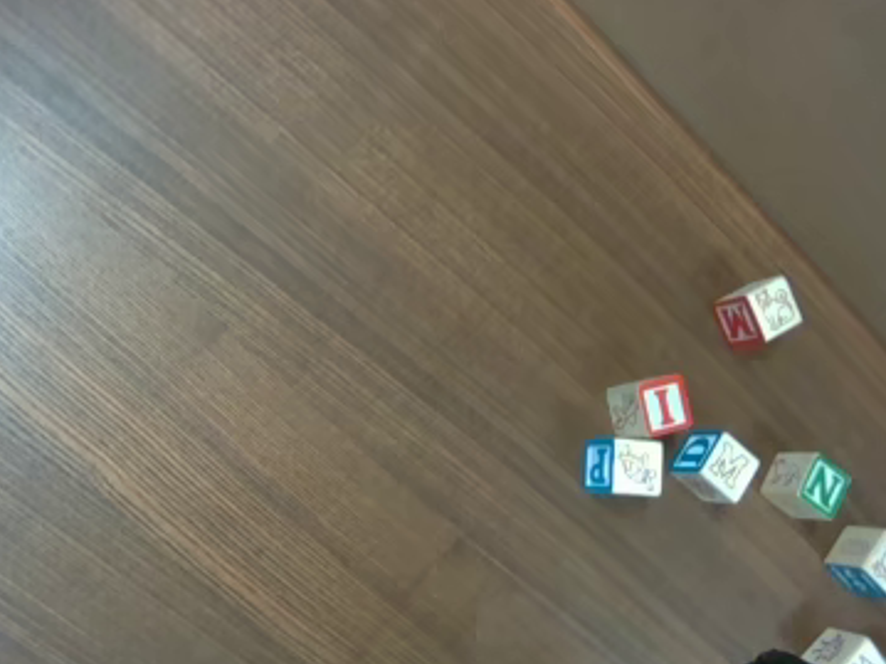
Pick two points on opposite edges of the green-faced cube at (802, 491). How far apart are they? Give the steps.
Real size ≈ 3.8 cm
Opposite edges: (792, 513), (820, 456)
Apparent size = √((820 - 792)² + (513 - 456)²) = 64 px
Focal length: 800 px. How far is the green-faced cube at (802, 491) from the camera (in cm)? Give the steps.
Distance = focal length × real size / apparent size = 800 × 3.8 / 64 = 47.5 cm
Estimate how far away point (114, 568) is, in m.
0.384
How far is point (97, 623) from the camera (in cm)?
38.0
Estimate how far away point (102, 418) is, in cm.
38.7
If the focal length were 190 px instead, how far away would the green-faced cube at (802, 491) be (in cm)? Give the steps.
Distance = focal length × real size / apparent size = 190 × 3.8 / 64 = 11.3 cm
